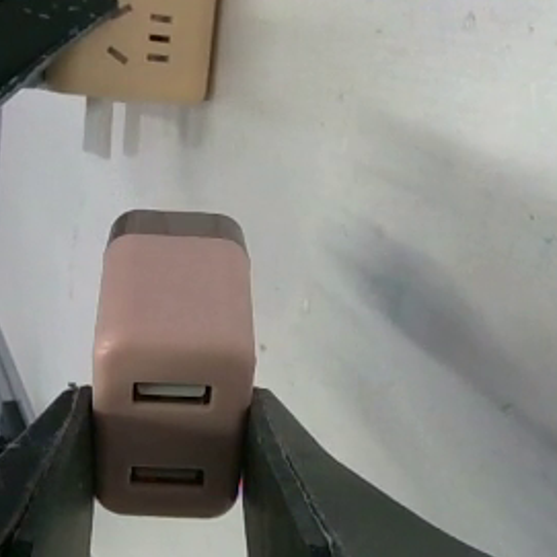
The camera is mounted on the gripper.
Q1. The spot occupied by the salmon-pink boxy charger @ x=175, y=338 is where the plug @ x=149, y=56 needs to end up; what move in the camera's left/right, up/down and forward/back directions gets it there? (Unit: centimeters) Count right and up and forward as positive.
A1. (0.9, -9.0, -14.8)

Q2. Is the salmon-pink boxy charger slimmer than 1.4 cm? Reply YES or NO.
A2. NO

